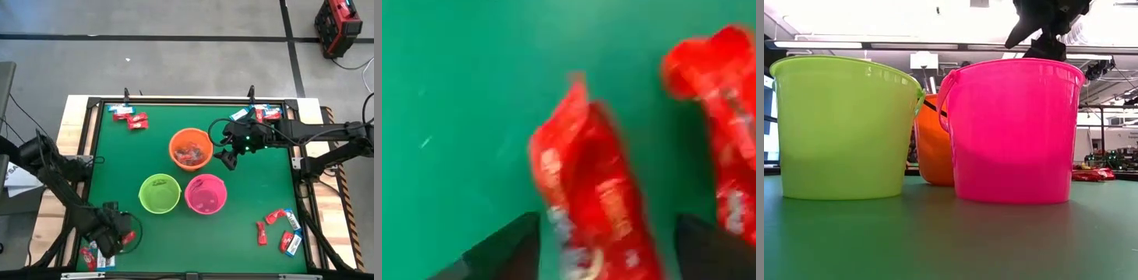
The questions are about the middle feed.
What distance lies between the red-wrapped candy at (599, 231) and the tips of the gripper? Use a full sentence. The gap between the jaw tips and the red-wrapped candy at (599, 231) is about 1.6 centimetres.
